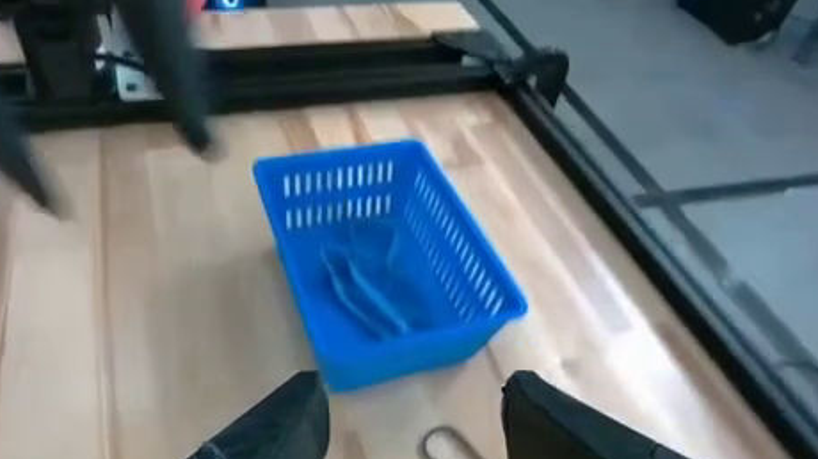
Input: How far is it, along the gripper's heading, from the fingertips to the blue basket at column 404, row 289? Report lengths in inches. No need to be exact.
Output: 10
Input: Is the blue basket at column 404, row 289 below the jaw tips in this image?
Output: no
